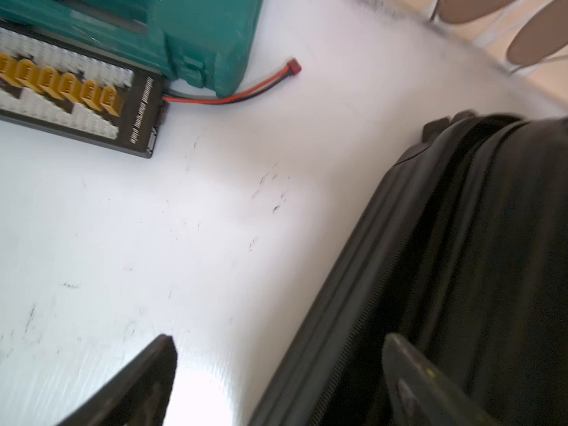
Which one's further back, the spot at pixel [359, 19] or the spot at pixel [419, 362]? Answer: That's the spot at pixel [359, 19].
What's the depth to the spot at pixel [236, 361]? Answer: The depth is 22.2 cm.
what is distance of the spot at pixel [351, 28] to the camera Answer: It's 28.4 cm away.
I want to know how far the black connector board at [51, 92] is from the camera. Answer: The camera is 18.1 cm from the black connector board at [51, 92].
camera-to-spot at pixel [239, 347] minus camera-to-spot at pixel [393, 364]? Answer: Roughly 13.5 cm.
How far away from the viewer does the spot at pixel [171, 255] sit? Answer: I'd say 21.3 cm.
Give me the direct distance from the spot at pixel [359, 19] to the spot at pixel [171, 255]. Answer: Around 32.8 cm, point to point.
